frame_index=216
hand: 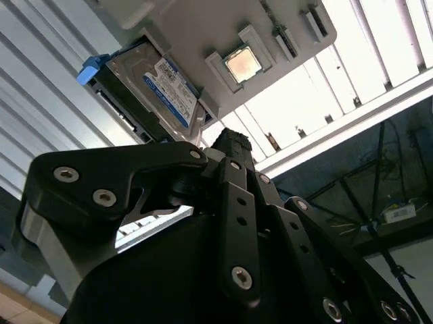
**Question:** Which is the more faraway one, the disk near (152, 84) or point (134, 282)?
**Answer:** the disk near (152, 84)

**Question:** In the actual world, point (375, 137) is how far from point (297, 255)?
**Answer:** 1.406 metres

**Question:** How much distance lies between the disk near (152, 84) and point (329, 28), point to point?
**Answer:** 0.195 metres

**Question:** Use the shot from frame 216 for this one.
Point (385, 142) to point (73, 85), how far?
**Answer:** 1.367 metres

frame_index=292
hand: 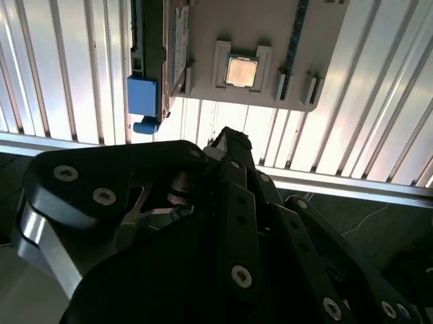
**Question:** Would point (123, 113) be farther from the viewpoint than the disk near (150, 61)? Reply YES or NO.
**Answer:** YES

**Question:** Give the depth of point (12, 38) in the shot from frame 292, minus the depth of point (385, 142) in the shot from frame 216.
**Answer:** -0.953 metres

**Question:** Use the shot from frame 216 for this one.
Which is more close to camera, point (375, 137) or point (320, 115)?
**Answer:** point (320, 115)

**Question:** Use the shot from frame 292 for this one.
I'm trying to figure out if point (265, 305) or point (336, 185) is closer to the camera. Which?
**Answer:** point (265, 305)

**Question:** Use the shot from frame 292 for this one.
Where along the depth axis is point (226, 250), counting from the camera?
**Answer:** 0.072 metres

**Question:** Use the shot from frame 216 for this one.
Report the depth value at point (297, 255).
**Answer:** 0.081 metres

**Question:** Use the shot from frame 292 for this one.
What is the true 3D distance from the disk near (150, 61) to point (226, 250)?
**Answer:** 0.152 metres

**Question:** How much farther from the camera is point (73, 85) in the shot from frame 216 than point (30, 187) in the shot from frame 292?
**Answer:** 0.281 metres

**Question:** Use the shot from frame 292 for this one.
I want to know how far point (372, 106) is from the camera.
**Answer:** 0.351 metres

